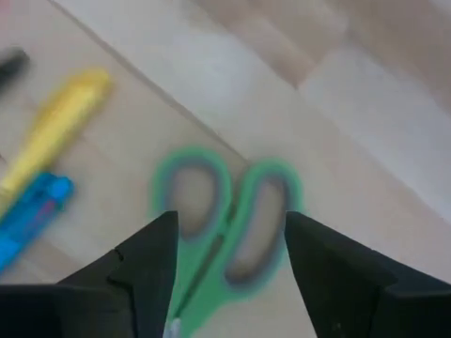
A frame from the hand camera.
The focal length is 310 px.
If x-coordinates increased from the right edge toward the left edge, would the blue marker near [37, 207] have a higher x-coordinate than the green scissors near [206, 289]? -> Yes
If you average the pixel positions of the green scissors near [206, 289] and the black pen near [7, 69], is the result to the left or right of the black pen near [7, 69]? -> Right
